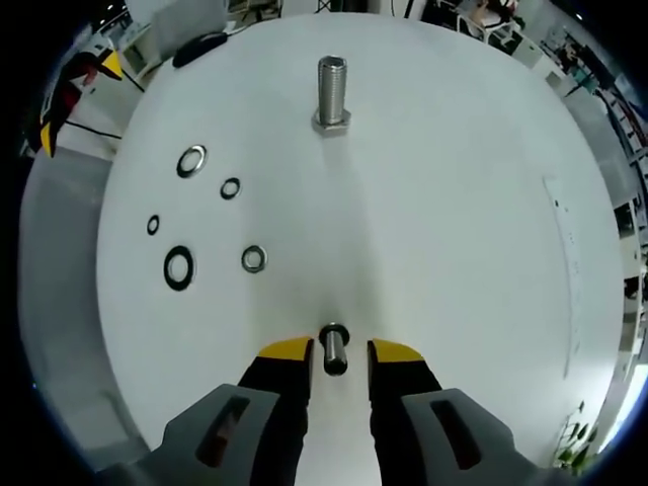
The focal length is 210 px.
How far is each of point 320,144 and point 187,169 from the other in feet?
0.399

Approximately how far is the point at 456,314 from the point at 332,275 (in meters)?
0.097

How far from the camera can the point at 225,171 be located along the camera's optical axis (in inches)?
6.00

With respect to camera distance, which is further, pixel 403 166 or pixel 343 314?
pixel 403 166

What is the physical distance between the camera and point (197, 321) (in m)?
0.131

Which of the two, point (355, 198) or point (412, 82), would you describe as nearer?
point (355, 198)

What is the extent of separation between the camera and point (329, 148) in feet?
0.516

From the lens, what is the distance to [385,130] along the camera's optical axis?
0.162 metres

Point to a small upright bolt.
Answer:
[333, 347]

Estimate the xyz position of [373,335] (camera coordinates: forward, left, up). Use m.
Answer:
(0.132, -0.027, -0.058)

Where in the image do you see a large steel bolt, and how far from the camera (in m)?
(333, 93), 0.119 m

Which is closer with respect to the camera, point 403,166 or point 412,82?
point 403,166

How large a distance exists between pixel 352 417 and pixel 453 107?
1.017ft

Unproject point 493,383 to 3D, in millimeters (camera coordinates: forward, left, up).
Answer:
(123, -146, -122)

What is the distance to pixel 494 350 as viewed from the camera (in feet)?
0.424

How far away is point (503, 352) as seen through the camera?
12.8cm

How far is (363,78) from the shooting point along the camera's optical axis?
178mm

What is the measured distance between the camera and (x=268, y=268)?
0.139 meters

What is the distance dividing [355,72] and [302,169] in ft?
0.485
